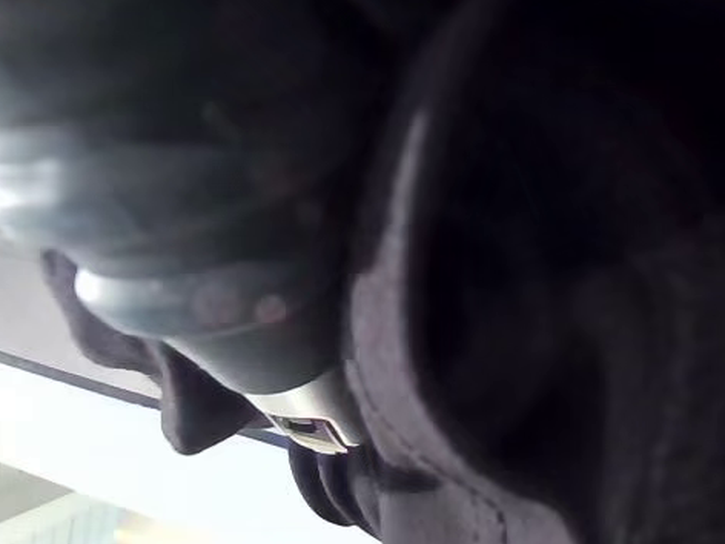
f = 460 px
Let me know the depth of the surface at <249, 6>. (Unit: inches) Round it. -> 2
Depth check: is the surface at <701, 312> in front of the surface at <249, 348> from the camera's point of view? -> yes
How far are the surface at <286, 51> and the surface at <701, 312> from each other in inches? Round it. -> 2
More than 1 inch between the camera and the surface at <286, 51>? -> yes
Quick one: depth of the surface at <575, 517> in inches? Round it. -> 2
How far away does the surface at <433, 492> sit from the point where this was shot in inches? Round it. -> 2
